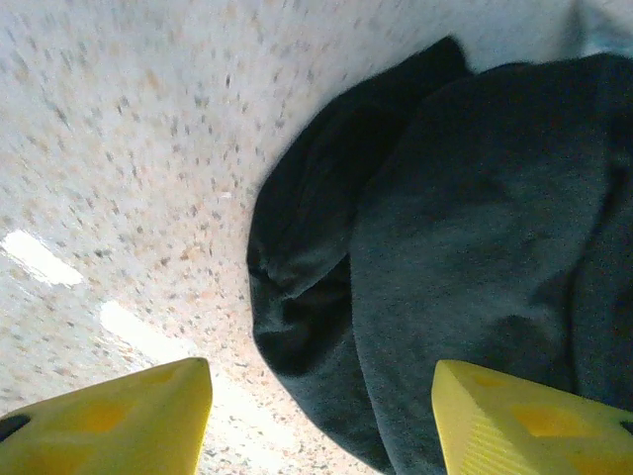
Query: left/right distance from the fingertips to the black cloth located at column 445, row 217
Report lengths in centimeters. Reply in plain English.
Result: Just about 4.7 cm to the right.
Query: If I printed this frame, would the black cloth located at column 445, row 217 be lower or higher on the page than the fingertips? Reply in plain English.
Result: In the frame, the black cloth located at column 445, row 217 appears higher than the fingertips.
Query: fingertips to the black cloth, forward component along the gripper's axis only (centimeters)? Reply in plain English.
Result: About 6.8 cm along the axis.
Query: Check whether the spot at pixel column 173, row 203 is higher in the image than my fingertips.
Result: Yes.
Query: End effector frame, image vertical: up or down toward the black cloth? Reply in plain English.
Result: Needs to go up.
